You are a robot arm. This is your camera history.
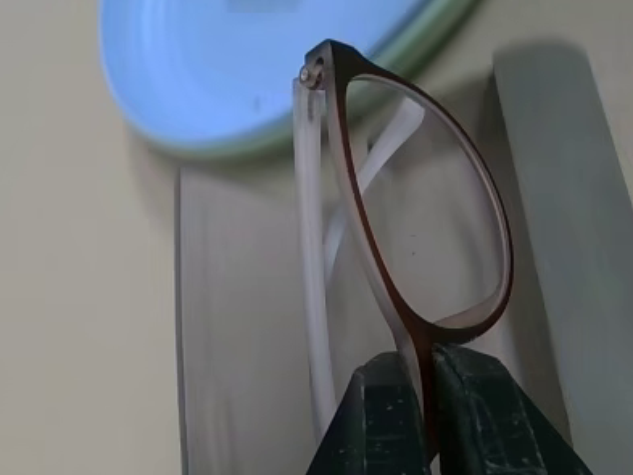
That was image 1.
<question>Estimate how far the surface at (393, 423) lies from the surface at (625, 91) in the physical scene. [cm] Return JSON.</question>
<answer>{"value_cm": 10.9}</answer>
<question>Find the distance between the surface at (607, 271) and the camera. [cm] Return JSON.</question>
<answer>{"value_cm": 13.0}</answer>
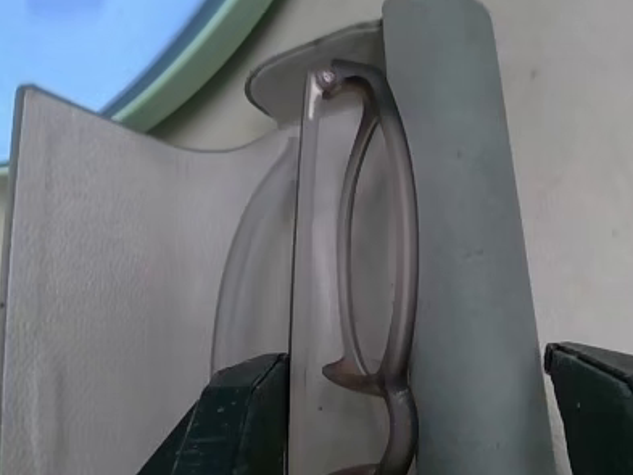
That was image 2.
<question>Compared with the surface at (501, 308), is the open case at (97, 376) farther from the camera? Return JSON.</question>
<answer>{"value": true}</answer>
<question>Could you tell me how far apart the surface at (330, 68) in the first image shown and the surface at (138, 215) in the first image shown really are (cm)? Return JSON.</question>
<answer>{"value_cm": 14.9}</answer>
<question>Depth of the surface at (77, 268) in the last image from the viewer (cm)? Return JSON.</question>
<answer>{"value_cm": 13.2}</answer>
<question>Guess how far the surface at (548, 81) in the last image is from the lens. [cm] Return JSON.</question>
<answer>{"value_cm": 12.9}</answer>
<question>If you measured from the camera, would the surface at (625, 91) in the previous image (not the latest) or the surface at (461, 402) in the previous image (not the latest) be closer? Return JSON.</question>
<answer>{"value": "surface at (461, 402) in the previous image (not the latest)"}</answer>
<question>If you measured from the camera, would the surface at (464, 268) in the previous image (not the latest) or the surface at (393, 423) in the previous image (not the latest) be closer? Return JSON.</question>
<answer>{"value": "surface at (393, 423) in the previous image (not the latest)"}</answer>
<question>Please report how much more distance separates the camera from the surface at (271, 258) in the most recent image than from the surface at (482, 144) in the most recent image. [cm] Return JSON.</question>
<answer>{"value_cm": 2.6}</answer>
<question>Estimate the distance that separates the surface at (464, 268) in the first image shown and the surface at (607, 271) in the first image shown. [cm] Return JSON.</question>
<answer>{"value_cm": 3.0}</answer>
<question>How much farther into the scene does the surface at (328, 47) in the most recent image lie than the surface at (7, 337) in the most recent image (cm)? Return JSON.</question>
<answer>{"value_cm": 2.3}</answer>
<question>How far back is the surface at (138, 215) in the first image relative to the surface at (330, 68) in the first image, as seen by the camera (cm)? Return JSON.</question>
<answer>{"value_cm": 13.0}</answer>
